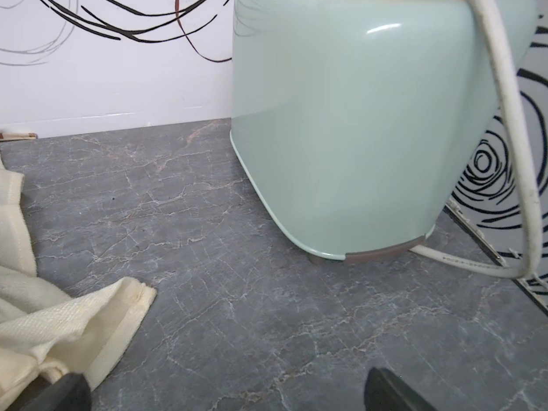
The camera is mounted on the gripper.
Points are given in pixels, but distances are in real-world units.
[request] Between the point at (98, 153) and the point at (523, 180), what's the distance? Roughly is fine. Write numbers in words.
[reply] Forty centimetres
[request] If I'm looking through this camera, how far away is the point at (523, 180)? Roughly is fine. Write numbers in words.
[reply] Sixteen centimetres
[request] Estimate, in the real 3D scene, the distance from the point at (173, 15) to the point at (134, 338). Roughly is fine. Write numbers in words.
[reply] Thirty-seven centimetres
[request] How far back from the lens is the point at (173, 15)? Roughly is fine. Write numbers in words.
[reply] Thirty-eight centimetres
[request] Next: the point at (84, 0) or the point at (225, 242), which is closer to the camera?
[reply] The point at (225, 242)
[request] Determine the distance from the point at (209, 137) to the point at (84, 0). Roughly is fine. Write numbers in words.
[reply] Twenty-two centimetres
